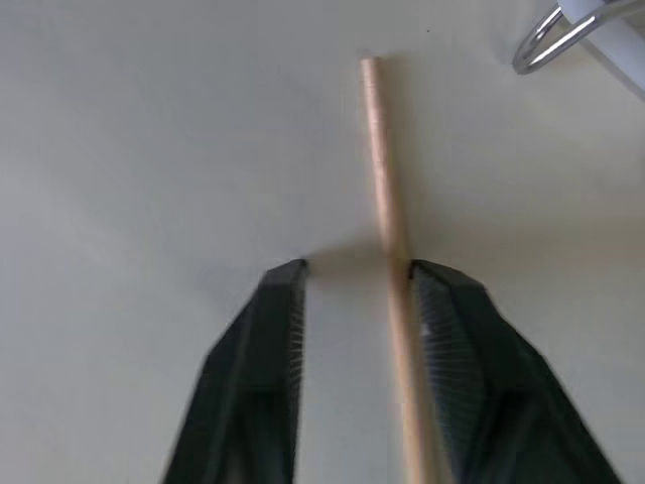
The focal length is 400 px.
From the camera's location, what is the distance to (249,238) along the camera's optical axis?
0.10 m

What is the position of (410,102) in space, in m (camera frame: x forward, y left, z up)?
(0.101, -0.022, 0.036)

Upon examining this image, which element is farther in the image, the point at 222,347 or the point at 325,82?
the point at 325,82

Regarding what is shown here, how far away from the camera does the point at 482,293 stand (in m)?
0.08

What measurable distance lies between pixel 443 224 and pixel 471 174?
0.048ft

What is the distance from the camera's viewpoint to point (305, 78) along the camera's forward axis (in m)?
0.10

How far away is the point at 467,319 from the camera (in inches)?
2.88

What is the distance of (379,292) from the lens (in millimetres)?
105

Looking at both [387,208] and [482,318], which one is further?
[387,208]

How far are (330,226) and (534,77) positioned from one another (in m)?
0.07

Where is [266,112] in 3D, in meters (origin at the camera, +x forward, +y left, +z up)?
(0.100, 0.014, 0.033)

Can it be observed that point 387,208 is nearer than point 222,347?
No

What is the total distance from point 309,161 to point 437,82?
39 millimetres

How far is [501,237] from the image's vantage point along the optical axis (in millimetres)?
105

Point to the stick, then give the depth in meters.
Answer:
(377, 141), 0.102 meters

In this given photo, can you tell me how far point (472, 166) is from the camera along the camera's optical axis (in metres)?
0.10

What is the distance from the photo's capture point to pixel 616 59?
3.72 inches

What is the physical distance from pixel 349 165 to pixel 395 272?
0.099 ft
